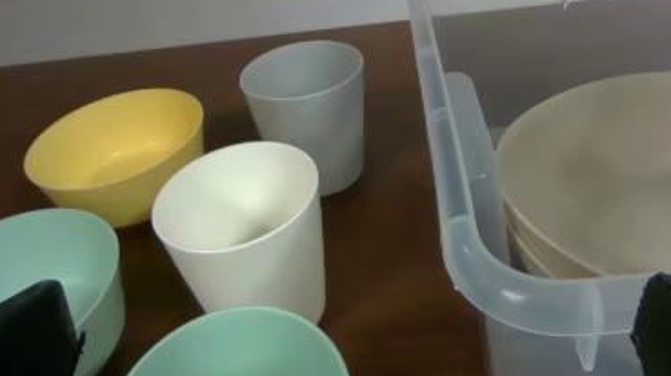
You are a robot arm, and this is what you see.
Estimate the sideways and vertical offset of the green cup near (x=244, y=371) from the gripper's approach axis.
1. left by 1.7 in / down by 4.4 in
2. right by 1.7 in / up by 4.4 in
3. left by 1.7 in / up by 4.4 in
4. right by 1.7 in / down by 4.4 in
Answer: 1
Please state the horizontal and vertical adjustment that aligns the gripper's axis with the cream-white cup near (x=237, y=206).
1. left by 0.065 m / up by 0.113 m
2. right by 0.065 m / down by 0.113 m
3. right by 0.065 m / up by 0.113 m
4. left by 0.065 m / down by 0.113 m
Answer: 4
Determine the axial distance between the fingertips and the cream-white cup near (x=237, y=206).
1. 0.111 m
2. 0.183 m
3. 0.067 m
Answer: 2
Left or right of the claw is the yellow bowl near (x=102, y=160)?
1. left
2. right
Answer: 1
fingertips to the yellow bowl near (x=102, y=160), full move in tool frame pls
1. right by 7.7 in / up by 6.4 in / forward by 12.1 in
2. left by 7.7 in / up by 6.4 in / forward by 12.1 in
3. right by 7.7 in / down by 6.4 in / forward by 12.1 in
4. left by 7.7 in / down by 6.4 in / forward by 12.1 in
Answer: 4
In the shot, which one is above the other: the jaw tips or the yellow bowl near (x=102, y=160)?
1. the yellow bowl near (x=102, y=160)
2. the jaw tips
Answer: 1
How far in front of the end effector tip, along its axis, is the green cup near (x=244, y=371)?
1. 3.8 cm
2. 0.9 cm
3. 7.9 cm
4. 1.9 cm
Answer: 3
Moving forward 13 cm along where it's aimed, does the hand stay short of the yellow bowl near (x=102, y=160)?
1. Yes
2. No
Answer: 1
